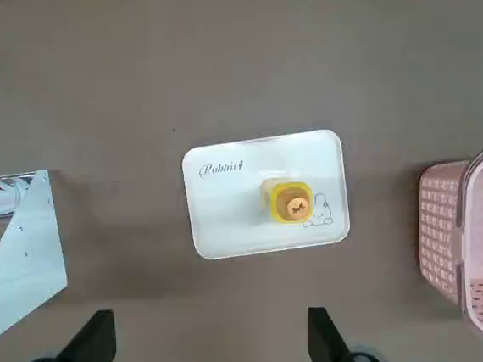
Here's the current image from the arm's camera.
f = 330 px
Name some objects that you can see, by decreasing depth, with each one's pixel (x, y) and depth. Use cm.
1. white rectangular tray: [229, 216], 64.5 cm
2. yellow cylindrical container: [289, 201], 43.3 cm

